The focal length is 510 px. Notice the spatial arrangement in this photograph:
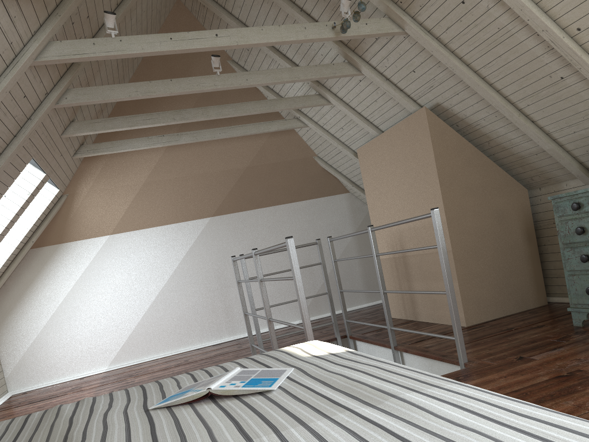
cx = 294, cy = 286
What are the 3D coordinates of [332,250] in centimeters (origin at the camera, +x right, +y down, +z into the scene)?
(31, -29, 409)

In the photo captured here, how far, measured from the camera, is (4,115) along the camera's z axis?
8.41 feet

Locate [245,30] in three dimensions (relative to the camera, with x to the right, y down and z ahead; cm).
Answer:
(-26, -135, 267)

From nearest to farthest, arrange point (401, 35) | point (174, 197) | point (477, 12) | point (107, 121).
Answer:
point (477, 12) → point (401, 35) → point (107, 121) → point (174, 197)

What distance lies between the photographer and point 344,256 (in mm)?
5658

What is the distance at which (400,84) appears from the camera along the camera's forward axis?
3.47m

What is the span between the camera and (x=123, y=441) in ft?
2.93

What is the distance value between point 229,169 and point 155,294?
57.2 inches

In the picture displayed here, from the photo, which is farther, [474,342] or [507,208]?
[507,208]

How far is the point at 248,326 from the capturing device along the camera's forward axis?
389 cm

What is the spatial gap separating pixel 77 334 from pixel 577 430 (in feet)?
16.1

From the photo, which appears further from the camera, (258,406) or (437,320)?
(437,320)

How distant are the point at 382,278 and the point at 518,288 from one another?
107 centimetres

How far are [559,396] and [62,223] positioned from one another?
434 centimetres

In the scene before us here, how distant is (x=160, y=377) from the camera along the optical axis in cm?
401

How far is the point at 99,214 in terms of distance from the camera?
15.7ft

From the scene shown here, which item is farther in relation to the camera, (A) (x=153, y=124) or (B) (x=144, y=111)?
(B) (x=144, y=111)

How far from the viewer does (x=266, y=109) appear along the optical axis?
3939 mm

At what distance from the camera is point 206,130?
4401 mm

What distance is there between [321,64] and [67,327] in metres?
3.33

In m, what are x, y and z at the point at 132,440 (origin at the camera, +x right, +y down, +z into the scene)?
(-0.29, 0.27, 0.89)

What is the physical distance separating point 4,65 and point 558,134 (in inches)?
119

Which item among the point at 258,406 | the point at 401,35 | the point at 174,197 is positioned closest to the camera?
the point at 258,406
